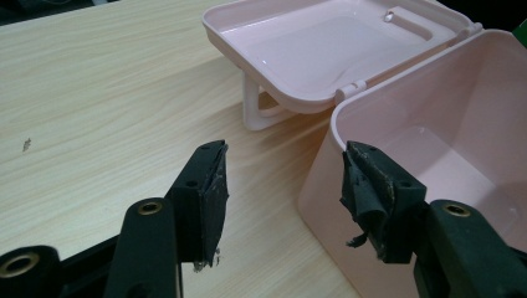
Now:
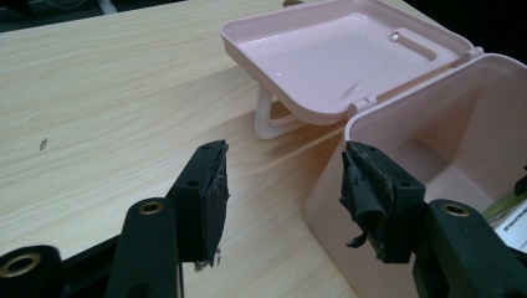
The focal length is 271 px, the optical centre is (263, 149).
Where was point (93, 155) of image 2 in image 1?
[79, 154]
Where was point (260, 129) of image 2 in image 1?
[249, 121]
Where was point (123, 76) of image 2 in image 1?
[108, 70]
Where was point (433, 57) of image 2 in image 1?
[429, 37]
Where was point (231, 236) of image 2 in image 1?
[222, 232]
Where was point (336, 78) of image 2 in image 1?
[325, 63]
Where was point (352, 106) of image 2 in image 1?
[339, 91]
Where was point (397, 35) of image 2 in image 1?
[391, 15]
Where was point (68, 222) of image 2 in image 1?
[54, 224]
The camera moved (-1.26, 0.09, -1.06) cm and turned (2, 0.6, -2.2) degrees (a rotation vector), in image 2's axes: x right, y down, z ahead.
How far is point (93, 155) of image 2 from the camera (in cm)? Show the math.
Match in image 1: (79, 154)
Lens distortion: small
Corrected for the turn = (79, 154) rotated by (-2, -0.6, 2.2) degrees = (74, 156)
Disparity in x = 74 - 93 = -19 px
Pixels from centre = 74 - 263 = -189 px
Depth = (focal length * move right - pixels from centre * move ahead) / disparity = (271 * (-1.26) - (-189) * (-1.06)) / (-19) = (-341.46 - 200.34) / (-19) = -541.8 / (-19) = 28.5 cm
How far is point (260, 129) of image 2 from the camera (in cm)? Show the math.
Match in image 1: (249, 121)
Lens distortion: small
Corrected for the turn = (249, 121) rotated by (-2, -0.6, 2.2) degrees = (247, 130)
Disparity in x = 247 - 260 = -13 px
Pixels from centre = 247 - 263 = -16 px
Depth = (focal length * move right - pixels from centre * move ahead) / disparity = (271 * (-1.26) - (-16) * (-1.06)) / (-13) = (-341.46 - 16.96) / (-13) = -358.42 / (-13) = 27.6 cm
